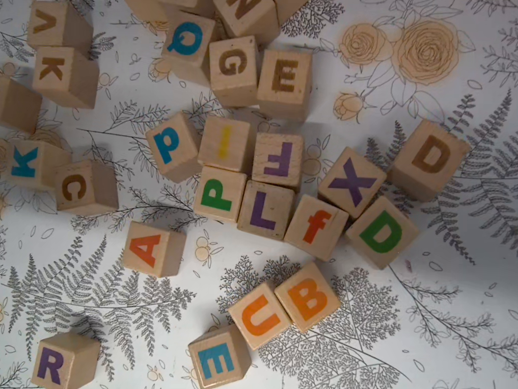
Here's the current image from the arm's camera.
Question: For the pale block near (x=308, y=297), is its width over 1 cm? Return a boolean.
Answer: True

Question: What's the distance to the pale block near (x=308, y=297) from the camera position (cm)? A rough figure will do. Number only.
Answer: 20

